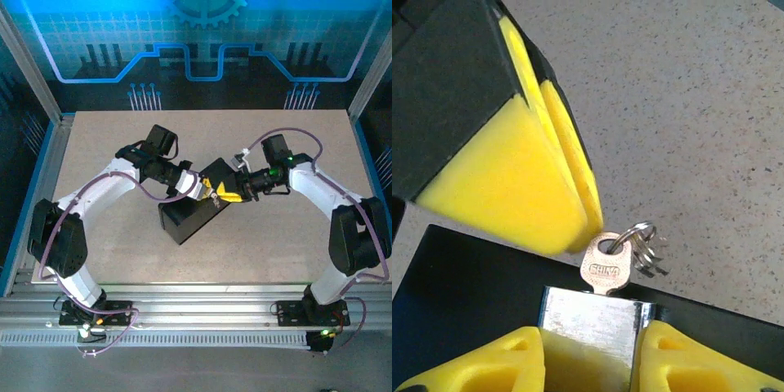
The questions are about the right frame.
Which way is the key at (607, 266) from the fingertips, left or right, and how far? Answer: right 0.4cm
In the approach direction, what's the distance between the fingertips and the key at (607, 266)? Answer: approx. 1.4cm
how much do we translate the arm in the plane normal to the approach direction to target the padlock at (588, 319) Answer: left 0.1cm, then up 1.1cm
